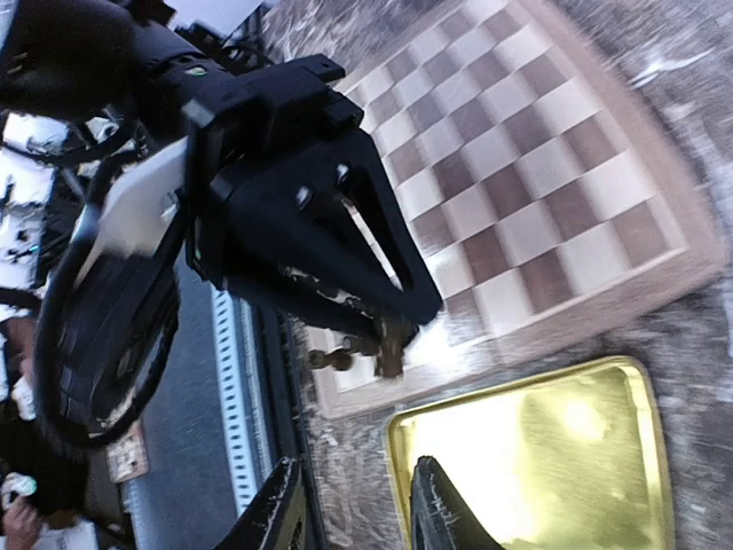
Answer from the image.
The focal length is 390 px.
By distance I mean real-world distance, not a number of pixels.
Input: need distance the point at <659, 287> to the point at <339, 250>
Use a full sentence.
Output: The direct distance between the point at <659, 287> and the point at <339, 250> works out to 16 cm.
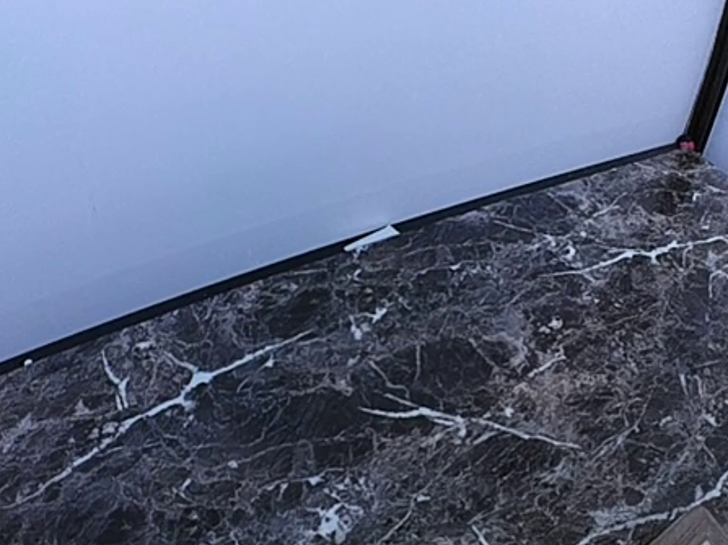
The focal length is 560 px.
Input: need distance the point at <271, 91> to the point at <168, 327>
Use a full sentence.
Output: The direct distance between the point at <271, 91> and the point at <168, 327> works out to 22 cm.
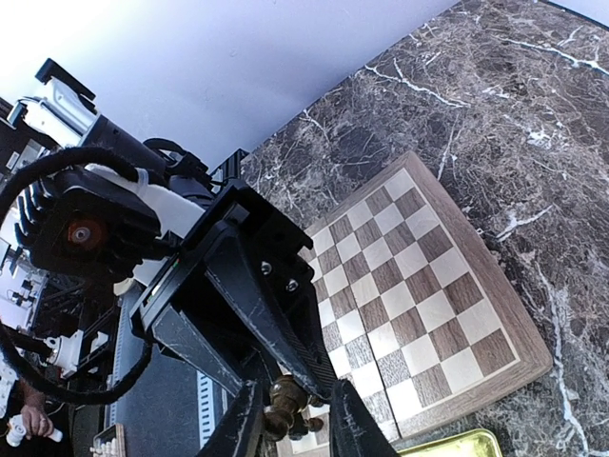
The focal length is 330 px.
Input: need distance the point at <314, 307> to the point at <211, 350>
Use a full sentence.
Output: The direct distance between the point at <314, 307> and the point at <211, 350> works out to 6 cm.
